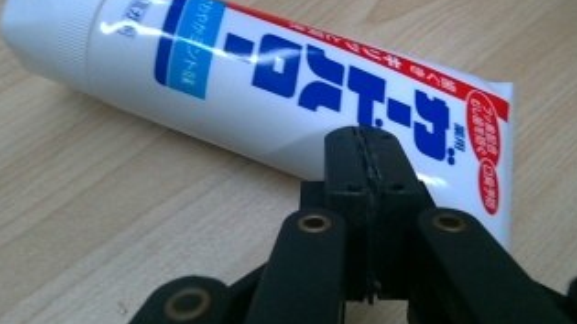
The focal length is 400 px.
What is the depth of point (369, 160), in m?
0.083
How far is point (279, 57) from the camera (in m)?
0.107
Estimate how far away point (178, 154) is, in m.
0.128
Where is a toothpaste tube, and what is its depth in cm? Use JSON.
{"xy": [266, 83], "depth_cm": 10.4}
